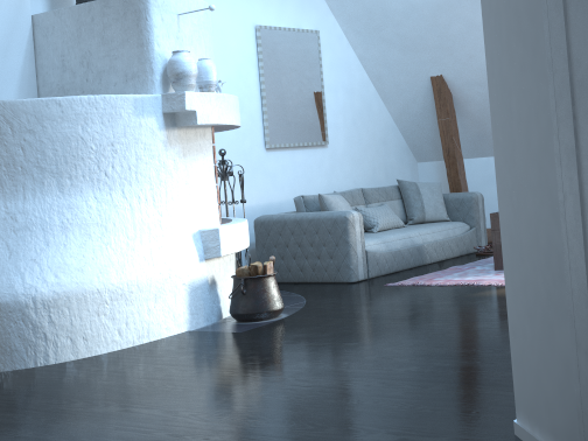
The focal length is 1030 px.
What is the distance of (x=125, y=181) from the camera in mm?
6800

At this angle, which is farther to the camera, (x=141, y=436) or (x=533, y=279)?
(x=141, y=436)

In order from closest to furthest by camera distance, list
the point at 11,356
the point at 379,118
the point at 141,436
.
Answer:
1. the point at 141,436
2. the point at 11,356
3. the point at 379,118

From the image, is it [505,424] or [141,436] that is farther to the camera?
[141,436]

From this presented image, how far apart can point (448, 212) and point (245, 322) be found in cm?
402

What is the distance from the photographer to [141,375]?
5.63 metres

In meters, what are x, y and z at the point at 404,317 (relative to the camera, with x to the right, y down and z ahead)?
(0.71, 0.63, 6.69)

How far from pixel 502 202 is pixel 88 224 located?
3.55 metres

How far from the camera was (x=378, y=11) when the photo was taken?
1053 cm

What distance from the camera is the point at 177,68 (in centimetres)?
696

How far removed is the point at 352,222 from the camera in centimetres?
883

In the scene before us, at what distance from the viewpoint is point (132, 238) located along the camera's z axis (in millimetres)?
6730

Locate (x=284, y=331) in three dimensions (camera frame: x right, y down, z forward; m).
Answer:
(-0.06, 0.70, 6.60)

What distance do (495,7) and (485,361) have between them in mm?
2150

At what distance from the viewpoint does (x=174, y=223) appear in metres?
7.04

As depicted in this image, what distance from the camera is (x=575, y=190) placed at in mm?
2883

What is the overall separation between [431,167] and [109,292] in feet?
20.3

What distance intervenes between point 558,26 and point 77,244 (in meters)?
4.21

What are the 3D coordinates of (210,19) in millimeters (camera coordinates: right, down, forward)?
(-630, -1522, 7808)

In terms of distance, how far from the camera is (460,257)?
10159 mm

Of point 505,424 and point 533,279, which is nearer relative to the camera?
point 533,279

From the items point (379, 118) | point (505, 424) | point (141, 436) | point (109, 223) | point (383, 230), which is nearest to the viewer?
point (505, 424)

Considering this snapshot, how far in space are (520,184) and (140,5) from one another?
424cm
